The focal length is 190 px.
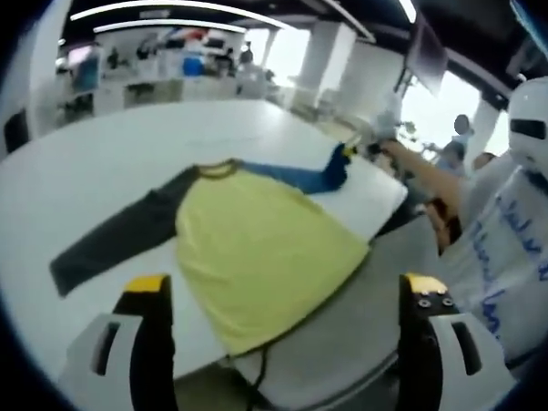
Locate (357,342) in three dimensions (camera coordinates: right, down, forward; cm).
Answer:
(12.1, 20.9, 21.9)

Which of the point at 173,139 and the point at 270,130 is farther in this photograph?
the point at 270,130

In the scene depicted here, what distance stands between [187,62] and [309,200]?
99.70 inches

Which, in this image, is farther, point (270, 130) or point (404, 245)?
point (270, 130)

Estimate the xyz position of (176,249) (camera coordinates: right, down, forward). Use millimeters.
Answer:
(-177, 80, 312)

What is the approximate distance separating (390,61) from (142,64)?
527.5cm

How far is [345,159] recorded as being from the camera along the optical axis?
21.73 inches

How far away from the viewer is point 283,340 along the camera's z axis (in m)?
0.241

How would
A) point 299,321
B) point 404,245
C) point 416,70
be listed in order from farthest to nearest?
point 416,70 > point 404,245 > point 299,321

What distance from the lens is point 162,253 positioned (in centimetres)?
29.9

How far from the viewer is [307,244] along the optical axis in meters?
0.397

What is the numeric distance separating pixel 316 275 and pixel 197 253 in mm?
221

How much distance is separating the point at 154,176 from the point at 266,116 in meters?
0.766

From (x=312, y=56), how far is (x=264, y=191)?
15.728 ft

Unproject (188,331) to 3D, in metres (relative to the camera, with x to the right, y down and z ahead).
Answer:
(-0.125, 0.182, 0.218)

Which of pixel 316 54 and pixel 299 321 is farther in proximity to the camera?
pixel 316 54

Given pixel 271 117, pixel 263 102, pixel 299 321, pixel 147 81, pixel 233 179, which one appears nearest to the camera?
pixel 299 321

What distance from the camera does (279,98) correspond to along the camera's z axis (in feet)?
8.080

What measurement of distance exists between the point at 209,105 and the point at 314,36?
4369 millimetres

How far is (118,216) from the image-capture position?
1.039ft

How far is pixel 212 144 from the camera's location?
2.065 feet

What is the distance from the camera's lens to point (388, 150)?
410 millimetres

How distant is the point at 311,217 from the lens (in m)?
0.466
